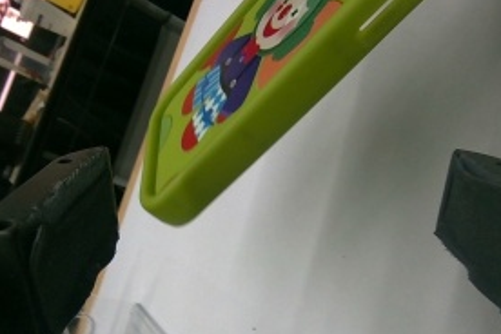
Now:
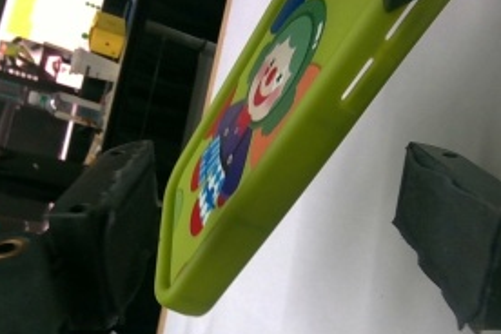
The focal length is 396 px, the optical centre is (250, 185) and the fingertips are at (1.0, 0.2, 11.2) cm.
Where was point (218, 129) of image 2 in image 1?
[218, 60]
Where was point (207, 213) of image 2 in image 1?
[204, 130]
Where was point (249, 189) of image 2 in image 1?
[257, 105]
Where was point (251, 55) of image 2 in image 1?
out of view
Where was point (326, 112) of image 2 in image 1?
[343, 41]
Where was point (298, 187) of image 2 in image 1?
[308, 103]
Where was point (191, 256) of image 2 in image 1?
[182, 168]
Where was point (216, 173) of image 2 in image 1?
[216, 96]
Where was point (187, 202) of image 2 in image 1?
[178, 124]
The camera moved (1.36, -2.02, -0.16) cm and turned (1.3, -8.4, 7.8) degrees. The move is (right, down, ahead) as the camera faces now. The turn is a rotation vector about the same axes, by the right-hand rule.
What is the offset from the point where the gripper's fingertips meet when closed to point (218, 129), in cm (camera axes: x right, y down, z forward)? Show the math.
Match in image 1: (218, 60)
Lens distortion: small
With the camera's turn undone = (218, 60) rotated by (-1.3, 8.4, -7.8) degrees = (260, 72)
Shift in y = 72 − 129 = -57 px
Pixels from centre = 72 − 185 = -113 px
Depth = (focal length × move down − pixels from centre × move ahead) / shift = (396 × (-2.02) − (-113) × (-0.16)) / (-57) = (-799.92 − 18.08) / (-57) = -818 / (-57) = 14.4 cm
Right of the camera = (x − centre x) × depth / focal length = (218 − 250) × 14.4 / 396 = -1.2 cm
Down from the camera = (y − centre y) × depth / focal length = (129 − 185) × 14.4 / 396 = -2.0 cm
Offset = (right, down, depth) − fingertips = (-1.2, -2.0, 14.4) − (1.0, 0.2, 11.2) = (-2.2, -2.2, 3.2) cm
Between the fingers? no
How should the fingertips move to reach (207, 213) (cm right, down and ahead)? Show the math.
Match in image 1: (204, 130)
Lens distortion: small
With the camera's turn undone = (204, 130) rotated by (-1.3, 8.4, -7.8) degrees = (256, 142)
Shift in y = 142 − 213 = -71 px
Pixels from centre = 142 − 185 = -43 px
Depth = (focal length × move down − pixels from centre × move ahead) / shift = (396 × (-2.02) − (-43) × (-0.16)) / (-71) = (-799.92 − 6.88) / (-71) = -806.8 / (-71) = 11.4 cm
Right of the camera = (x − centre x) × depth / focal length = (207 − 250) × 11.4 / 396 = -1.2 cm
Down from the camera = (y − centre y) × depth / focal length = (213 − 185) × 11.4 / 396 = 0.8 cm
Offset = (right, down, depth) − fingertips = (-1.2, 0.8, 11.4) − (1.0, 0.2, 11.2) = (-2.2, 0.6, 0.2) cm
Between the fingers? maybe
